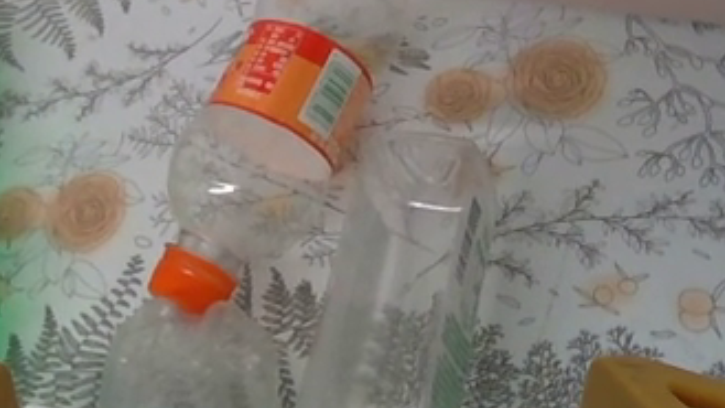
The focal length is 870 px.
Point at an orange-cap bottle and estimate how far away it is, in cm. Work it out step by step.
Pixel: (188, 276)
Opposite edges: (156, 264), (225, 299)
Apparent span = sqrt((225 - 156)^2 + (299 - 264)^2) = 77 px
Physical span ≈ 2.8 cm
Distance from the camera = focal length * physical span / apparent span = 870 * 2.8 / 77 = 31.6 cm
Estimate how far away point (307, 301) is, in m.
0.34
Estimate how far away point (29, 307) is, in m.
0.38
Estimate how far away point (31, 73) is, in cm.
45.6
